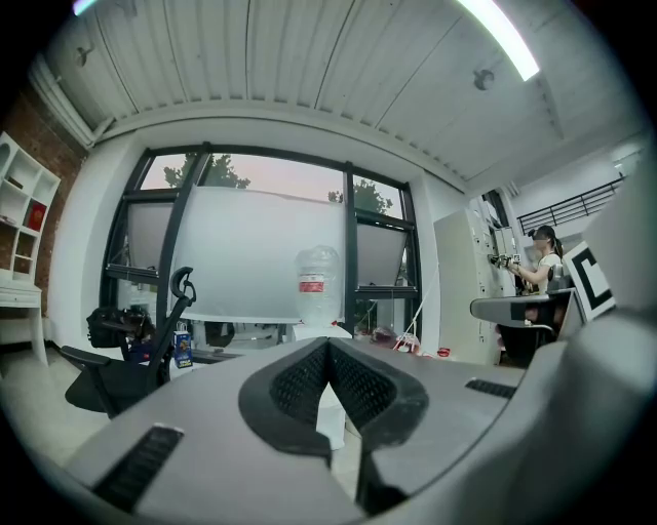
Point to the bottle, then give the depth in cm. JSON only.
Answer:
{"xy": [317, 282], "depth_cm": 81.2}

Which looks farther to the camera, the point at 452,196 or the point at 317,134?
the point at 452,196

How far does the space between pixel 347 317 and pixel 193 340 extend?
4.939 ft

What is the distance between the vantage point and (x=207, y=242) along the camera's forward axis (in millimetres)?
1180

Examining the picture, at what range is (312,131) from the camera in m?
1.289

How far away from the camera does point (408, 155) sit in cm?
156.0

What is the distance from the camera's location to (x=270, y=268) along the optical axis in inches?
51.45

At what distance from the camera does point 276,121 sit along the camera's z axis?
115.8 cm

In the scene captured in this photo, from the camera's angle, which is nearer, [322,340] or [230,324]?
[322,340]

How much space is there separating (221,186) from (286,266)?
3.534 feet

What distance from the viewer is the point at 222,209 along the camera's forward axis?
4.092 ft

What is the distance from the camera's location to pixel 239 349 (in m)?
1.182

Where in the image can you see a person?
(547, 265)

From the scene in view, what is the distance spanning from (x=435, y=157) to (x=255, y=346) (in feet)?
10.289

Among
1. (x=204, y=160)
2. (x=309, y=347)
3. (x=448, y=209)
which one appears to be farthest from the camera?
(x=448, y=209)

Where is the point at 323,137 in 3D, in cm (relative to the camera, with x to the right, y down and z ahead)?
(-3.5, -130.1, 136.4)

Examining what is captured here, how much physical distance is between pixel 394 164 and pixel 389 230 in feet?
2.750

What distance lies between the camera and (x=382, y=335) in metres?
1.692

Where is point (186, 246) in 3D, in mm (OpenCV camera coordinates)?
(-1274, -142, 1116)
